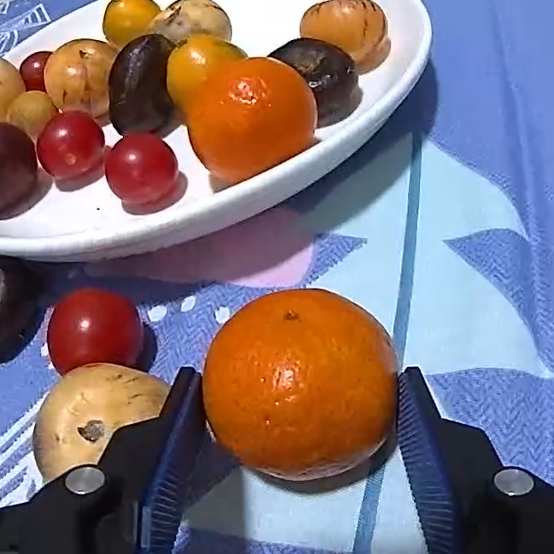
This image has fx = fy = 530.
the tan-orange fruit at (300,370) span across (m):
0.043
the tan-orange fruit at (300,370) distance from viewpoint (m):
0.106
